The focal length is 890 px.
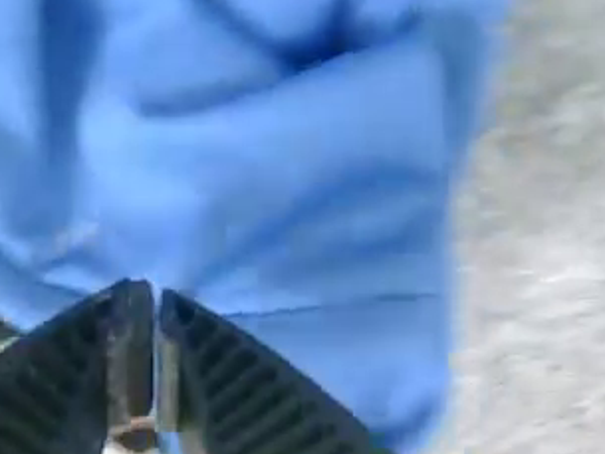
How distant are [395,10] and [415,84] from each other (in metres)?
0.01

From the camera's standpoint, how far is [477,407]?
247 millimetres

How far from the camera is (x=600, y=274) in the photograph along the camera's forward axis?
215mm

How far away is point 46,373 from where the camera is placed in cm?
11.0

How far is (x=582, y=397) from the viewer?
243 millimetres

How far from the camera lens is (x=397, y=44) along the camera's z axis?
162mm

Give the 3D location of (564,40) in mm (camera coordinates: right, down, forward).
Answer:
(50, -36, 175)

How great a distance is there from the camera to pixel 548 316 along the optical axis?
0.22 metres

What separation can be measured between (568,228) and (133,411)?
0.390 ft

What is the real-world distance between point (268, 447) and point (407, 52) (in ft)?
0.28

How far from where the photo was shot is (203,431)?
4.12 inches

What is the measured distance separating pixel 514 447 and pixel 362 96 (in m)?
0.14

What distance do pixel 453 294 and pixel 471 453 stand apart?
0.205 ft

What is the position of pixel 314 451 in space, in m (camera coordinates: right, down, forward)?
(0.001, 0.024, 0.100)

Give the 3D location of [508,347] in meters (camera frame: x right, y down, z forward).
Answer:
(0.051, 0.030, 0.232)

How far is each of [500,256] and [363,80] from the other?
0.07m

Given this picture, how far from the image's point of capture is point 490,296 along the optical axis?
0.22m

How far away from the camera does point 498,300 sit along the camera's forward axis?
221 millimetres
